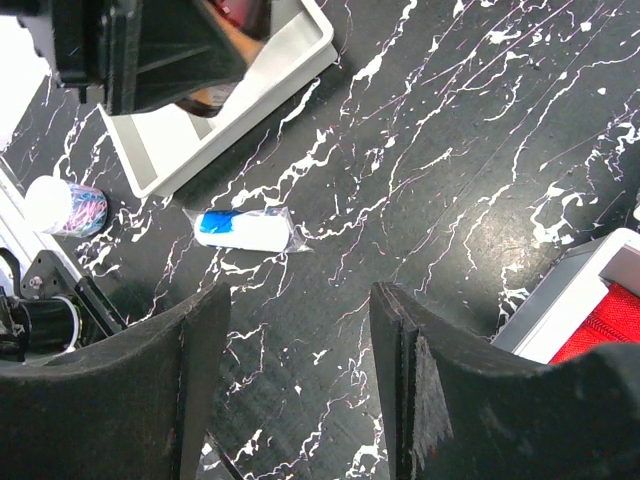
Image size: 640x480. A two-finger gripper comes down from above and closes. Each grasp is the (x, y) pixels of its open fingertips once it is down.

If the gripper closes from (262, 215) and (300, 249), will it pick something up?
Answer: No

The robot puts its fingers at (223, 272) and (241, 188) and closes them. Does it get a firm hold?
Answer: Yes

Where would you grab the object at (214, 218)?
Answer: [[254, 261], [256, 201]]

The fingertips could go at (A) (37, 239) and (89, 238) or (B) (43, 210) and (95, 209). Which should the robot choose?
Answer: B

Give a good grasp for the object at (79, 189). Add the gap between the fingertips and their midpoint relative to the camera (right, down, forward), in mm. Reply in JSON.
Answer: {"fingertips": [[62, 244], [76, 172]], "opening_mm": 79, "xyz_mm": [-271, -38, 420]}

